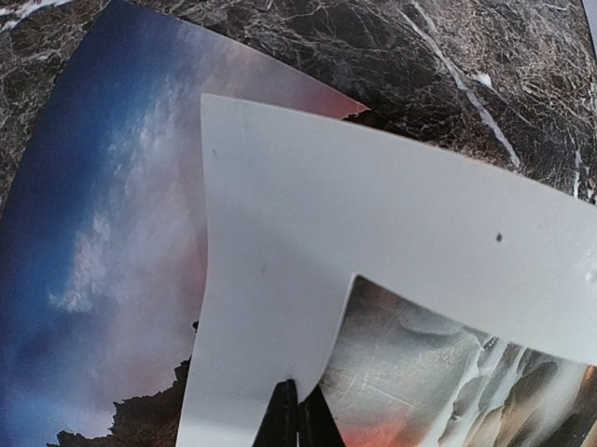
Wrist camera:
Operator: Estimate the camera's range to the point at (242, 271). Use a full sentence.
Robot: Along the camera's viewing axis, the point at (242, 271) is 10.3 cm out.
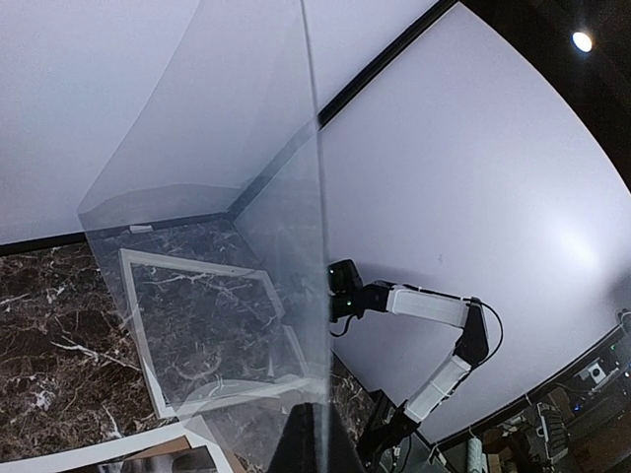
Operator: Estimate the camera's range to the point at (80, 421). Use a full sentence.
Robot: Along the camera's viewing axis, the point at (80, 421) is 35.0 cm out.
